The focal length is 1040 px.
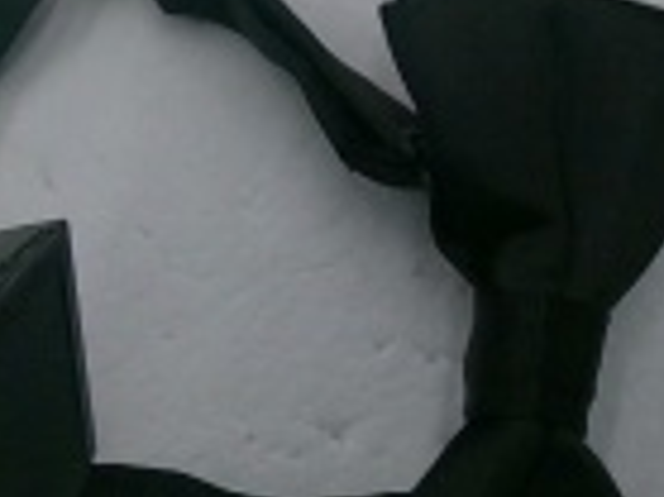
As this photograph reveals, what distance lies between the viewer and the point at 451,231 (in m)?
0.128

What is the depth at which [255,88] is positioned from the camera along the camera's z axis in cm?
15.5

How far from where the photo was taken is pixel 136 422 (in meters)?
0.145

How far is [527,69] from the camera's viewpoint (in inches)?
5.01

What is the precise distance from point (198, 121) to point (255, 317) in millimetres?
31

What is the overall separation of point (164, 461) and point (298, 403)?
0.76 inches

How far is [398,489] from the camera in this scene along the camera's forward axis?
0.135 metres

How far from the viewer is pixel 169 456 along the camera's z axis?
14.3 cm

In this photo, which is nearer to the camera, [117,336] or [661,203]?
[661,203]

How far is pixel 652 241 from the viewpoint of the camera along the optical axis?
12.7 centimetres

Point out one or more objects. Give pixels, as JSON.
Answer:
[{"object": "black bow tie", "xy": [532, 356]}]

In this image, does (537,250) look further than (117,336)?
No

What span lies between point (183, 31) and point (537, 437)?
3.28 inches

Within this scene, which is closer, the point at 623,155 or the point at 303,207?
the point at 623,155

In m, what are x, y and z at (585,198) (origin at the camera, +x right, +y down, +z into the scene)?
(0.031, -0.006, 0.125)

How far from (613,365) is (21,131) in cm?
9.3

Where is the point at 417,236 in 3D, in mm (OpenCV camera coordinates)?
(12, -2, 144)

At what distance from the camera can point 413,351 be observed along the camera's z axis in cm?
14.0
